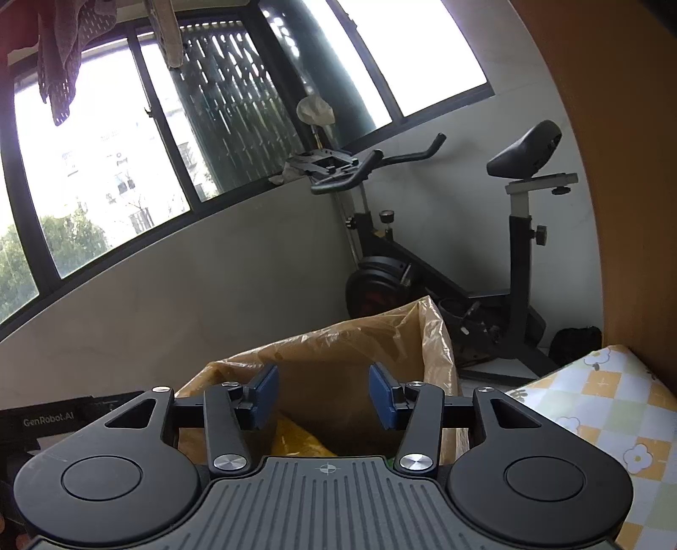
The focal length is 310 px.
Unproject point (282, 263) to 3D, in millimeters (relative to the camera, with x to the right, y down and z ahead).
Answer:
(-192, -143, 1342)

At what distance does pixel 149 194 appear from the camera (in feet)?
3.76

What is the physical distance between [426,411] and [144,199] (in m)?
1.39

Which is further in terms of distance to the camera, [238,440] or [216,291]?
[216,291]

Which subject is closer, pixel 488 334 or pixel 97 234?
pixel 488 334

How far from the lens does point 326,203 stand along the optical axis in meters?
1.48

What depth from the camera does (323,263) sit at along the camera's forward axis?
1466 mm

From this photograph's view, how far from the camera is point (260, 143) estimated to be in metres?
1.51

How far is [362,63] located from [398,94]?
233 mm

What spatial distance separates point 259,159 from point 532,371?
1534 mm

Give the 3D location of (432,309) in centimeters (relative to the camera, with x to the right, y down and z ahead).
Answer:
(9.1, 1.1, 26.4)

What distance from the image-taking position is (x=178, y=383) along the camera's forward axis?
107.0 centimetres

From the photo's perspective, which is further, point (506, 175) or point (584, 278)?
point (584, 278)

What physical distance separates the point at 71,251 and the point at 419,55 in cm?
159.5

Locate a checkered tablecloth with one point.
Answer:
(613,406)

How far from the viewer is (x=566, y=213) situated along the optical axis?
0.77 metres

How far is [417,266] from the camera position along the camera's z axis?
3.421ft

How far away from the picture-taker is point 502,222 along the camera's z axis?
97.5 cm
